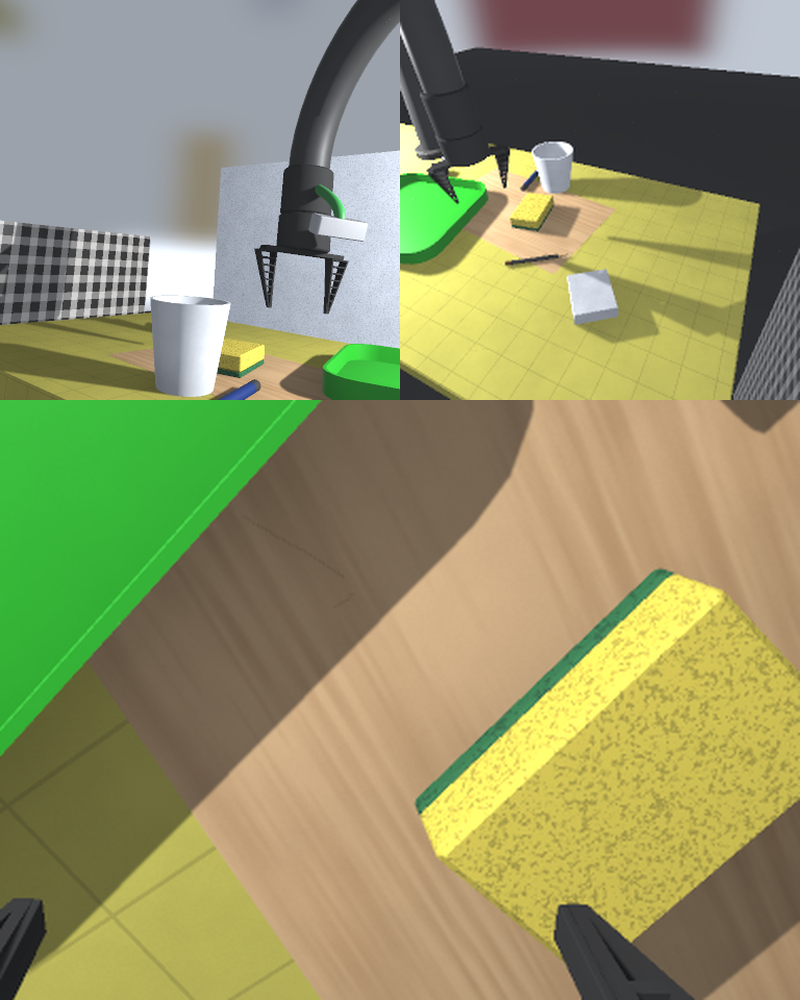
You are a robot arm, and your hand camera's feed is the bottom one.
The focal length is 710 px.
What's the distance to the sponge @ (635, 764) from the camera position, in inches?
6.9 in
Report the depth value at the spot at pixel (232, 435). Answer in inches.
6.0 in
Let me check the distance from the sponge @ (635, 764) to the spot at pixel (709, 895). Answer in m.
0.075 m
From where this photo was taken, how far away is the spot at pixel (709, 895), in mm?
229 mm
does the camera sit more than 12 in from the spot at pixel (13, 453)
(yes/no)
No
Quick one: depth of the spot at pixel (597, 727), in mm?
171 mm
